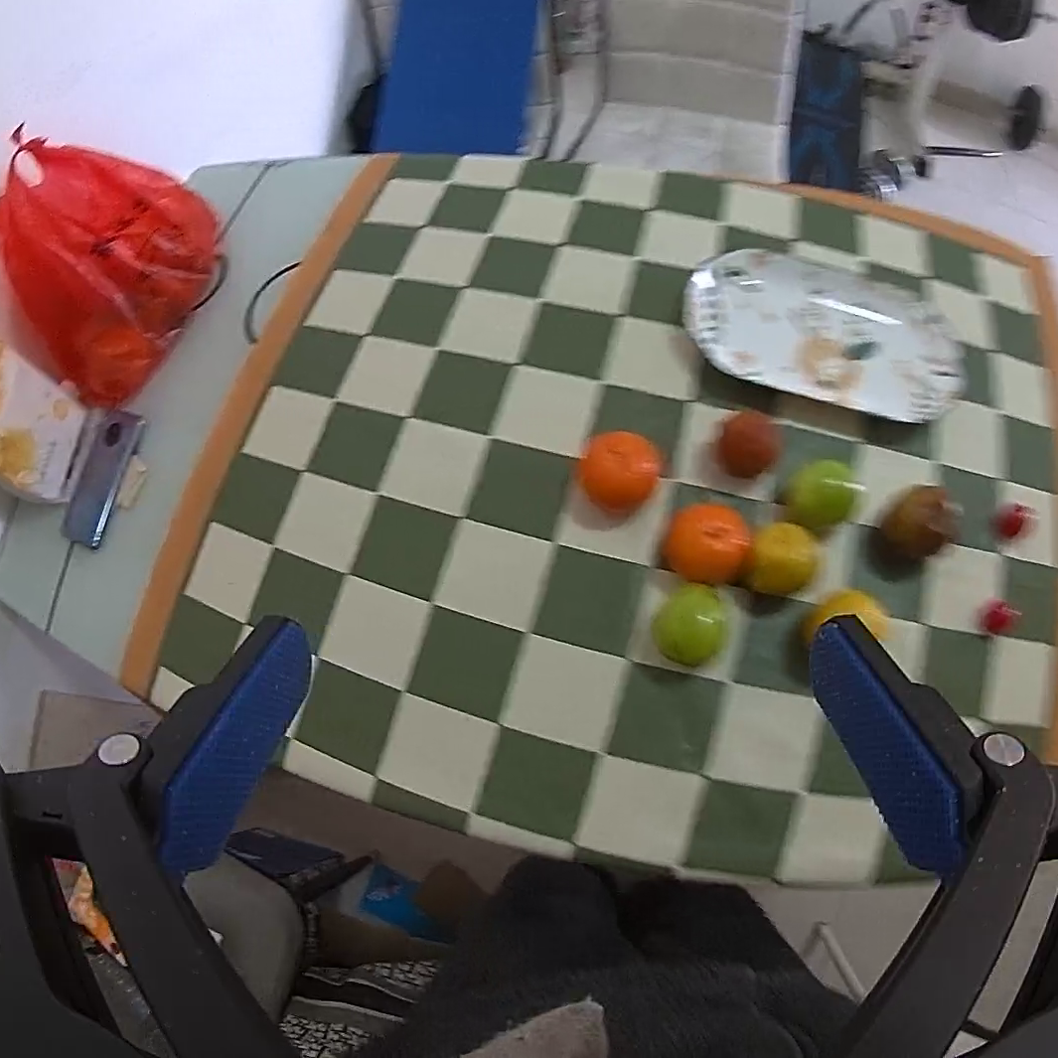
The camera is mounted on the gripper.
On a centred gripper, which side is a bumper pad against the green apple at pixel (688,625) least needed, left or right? left
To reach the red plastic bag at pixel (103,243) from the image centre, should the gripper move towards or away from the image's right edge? away from
